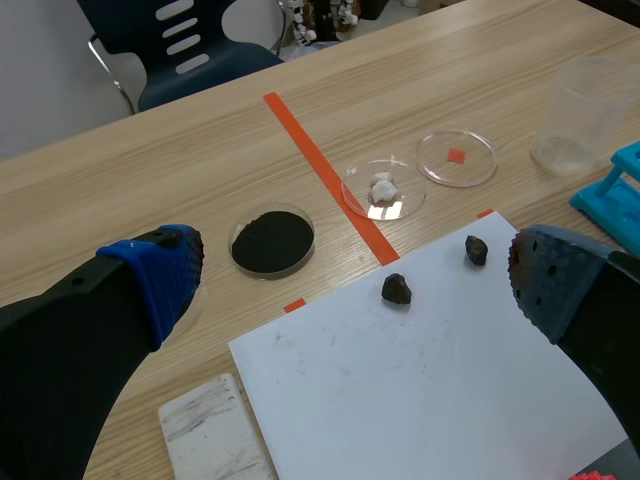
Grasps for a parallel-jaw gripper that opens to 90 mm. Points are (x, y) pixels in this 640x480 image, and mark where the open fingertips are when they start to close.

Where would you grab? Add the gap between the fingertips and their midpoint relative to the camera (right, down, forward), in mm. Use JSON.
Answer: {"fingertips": [[354, 194], [409, 184]], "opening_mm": 61, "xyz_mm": [64, -63, 430]}

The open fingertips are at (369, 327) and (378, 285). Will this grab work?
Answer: No

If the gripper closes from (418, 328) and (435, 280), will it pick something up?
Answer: No

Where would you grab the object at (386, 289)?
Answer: [[370, 288], [422, 297]]

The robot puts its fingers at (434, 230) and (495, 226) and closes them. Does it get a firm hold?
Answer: No

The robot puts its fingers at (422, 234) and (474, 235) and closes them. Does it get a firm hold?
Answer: No

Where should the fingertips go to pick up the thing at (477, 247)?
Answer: [[453, 255], [494, 252]]

